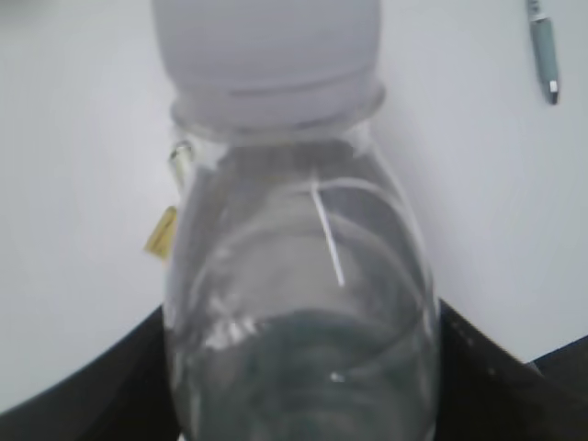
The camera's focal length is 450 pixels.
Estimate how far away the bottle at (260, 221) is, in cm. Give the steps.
True size ≈ 15.5 cm
Edge pixels: (178, 224), (411, 216)
Size in the image = sqrt((411 - 178)^2 + (224 - 216)^2) = 233 px
Depth = focal length * true size / size in the image = 450 * 15.5 / 233 = 29.9 cm
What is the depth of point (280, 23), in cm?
27.9
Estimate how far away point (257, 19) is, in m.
0.277
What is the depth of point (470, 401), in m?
0.083
